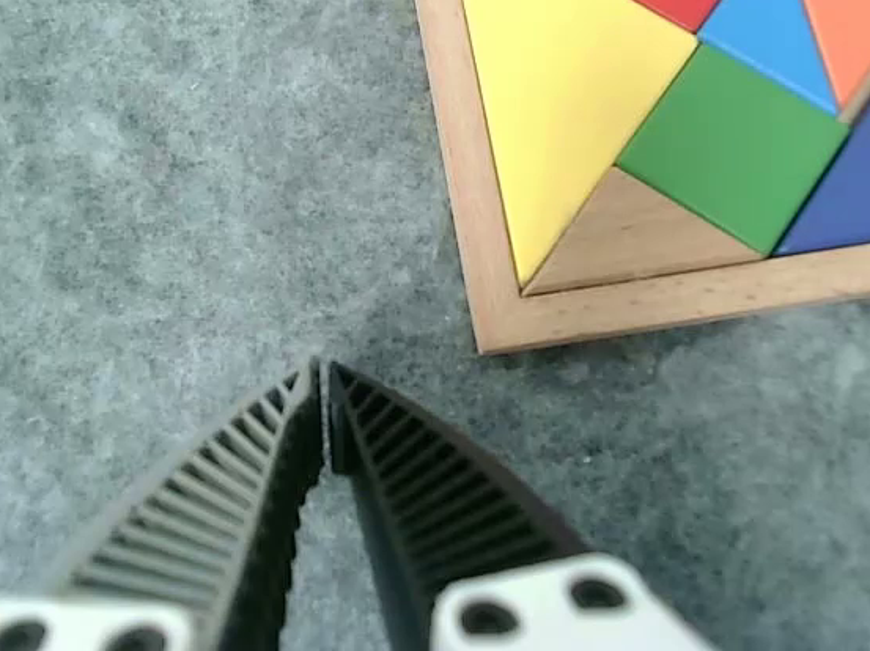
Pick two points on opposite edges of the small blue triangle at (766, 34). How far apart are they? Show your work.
Real size ≈ 2.0 cm
Opposite edges: (720, 50), (807, 21)
Apparent size = √((807 − 720)² + (50 − 21)²) = 92 px
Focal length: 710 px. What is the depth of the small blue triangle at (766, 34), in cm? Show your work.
Depth = focal length × real size / apparent size = 710 × 2.0 / 92 = 15.4 cm
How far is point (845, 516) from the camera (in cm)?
14.0
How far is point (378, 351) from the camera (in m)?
0.153
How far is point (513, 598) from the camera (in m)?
0.072
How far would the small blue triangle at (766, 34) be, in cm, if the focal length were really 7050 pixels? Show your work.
Depth = focal length × real size / apparent size = 7050 × 2.0 / 92 = 153.3 cm
